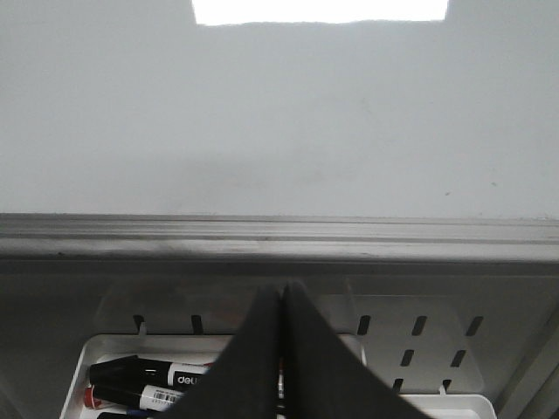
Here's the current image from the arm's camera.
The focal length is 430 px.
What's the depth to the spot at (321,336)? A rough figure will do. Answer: approx. 85 mm
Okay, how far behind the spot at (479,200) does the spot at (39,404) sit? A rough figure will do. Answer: approx. 180 mm
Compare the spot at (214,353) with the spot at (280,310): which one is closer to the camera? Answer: the spot at (280,310)
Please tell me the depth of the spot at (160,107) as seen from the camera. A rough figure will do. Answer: approx. 203 mm
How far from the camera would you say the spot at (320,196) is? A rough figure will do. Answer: approx. 200 mm
